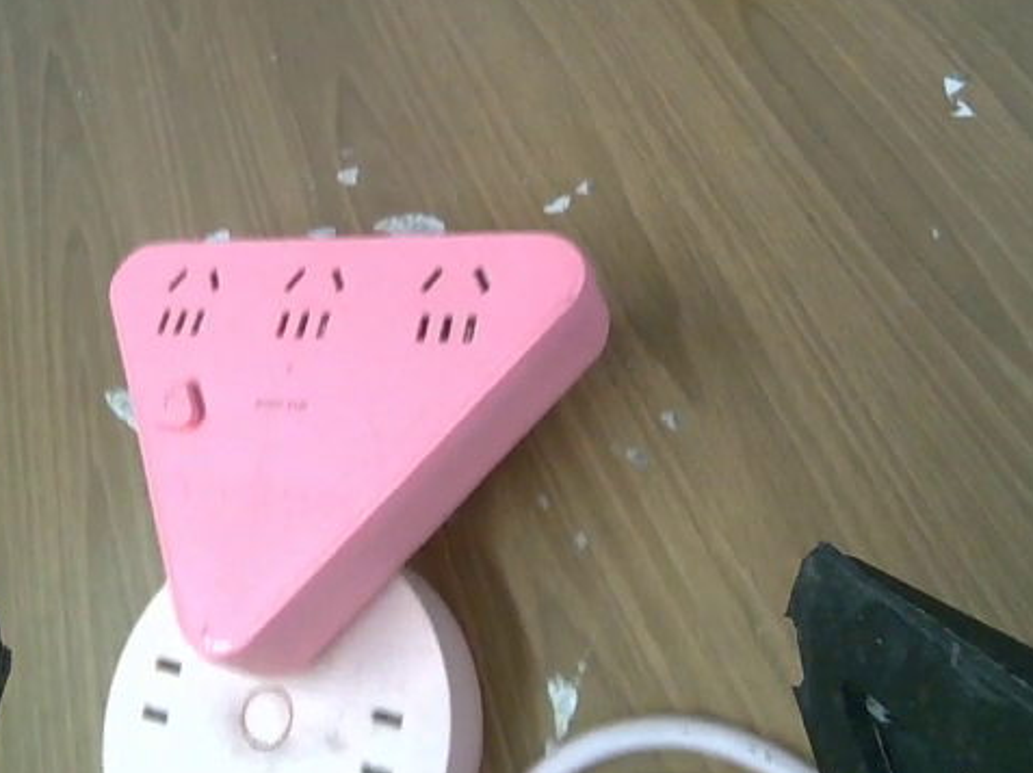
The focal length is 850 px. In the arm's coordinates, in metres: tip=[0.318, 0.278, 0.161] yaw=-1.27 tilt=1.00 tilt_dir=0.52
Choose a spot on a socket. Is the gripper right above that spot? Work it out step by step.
Socket: at (360, 743)
Spot straight below the gripper: (585, 707)
Gap right in the picture: about -0.051 m
Gap up in the picture: about -0.009 m
Picture right, in the arm's axes = (cos(yaw), sin(yaw)) = (cos(-1.27), sin(-1.27)) = (0.296, -0.955)
Picture up, in the arm's axes = (-sin(yaw), cos(yaw)) = (0.955, 0.296)
Move = gap right * picture right + gap up * picture up = -0.051 * (0.296, -0.955) + (-0.009) * (0.955, 0.296) = (-0.024, 0.046) m
Target = tip + move = (0.318, 0.278) + (-0.024, 0.046) = (0.294, 0.324) m
Length of the move = sqrt((-0.024)^2 + 0.046^2) = 0.052 m
Lined up (within 0.02 m)? 0.052 >= 0.02, so no
